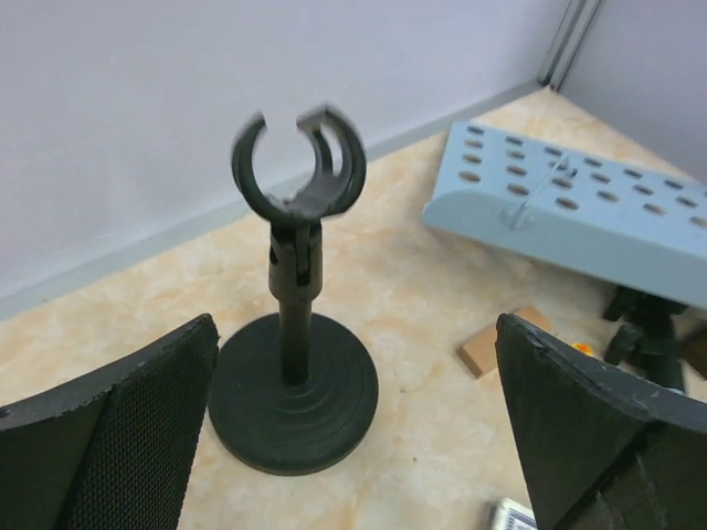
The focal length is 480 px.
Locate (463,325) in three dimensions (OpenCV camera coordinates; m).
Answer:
(0.086, 0.047, 0.372)

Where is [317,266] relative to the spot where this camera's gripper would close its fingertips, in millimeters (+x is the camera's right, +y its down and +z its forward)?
(-16, -19, 53)

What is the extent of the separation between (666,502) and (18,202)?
1.234ft

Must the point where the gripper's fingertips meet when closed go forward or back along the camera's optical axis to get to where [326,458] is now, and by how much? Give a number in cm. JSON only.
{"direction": "forward", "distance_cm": 13.6}

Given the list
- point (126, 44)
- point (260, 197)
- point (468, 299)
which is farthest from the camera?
point (468, 299)

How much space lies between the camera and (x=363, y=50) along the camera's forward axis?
1.409ft

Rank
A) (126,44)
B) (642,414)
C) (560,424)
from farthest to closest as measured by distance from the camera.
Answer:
(126,44), (560,424), (642,414)

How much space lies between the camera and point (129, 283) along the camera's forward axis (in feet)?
1.19

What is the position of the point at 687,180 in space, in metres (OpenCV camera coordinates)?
(0.365, -0.092, 0.514)

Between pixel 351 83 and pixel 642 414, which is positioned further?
pixel 351 83

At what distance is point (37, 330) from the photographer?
0.33 meters

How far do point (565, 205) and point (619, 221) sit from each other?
4.6cm

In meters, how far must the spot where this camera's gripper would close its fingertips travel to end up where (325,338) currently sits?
0.19

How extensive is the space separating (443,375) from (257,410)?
0.436 ft

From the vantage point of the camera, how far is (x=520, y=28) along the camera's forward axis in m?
0.56

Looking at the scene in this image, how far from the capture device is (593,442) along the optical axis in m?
0.09

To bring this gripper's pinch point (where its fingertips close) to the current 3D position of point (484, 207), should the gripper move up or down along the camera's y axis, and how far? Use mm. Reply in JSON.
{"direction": "up", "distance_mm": 58}

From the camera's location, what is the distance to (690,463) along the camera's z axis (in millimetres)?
64

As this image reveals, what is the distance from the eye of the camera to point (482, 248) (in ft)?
1.40

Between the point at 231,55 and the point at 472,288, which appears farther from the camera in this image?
the point at 472,288

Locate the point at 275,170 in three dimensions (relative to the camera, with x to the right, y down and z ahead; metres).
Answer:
(-0.074, -0.090, 0.455)

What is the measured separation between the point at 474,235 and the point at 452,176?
0.329 feet

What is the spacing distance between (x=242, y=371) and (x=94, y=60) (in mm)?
214

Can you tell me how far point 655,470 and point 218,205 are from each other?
1.326 ft

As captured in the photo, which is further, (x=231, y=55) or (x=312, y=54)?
(x=312, y=54)

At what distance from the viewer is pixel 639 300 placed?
36.9cm

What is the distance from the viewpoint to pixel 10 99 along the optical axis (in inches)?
10.87
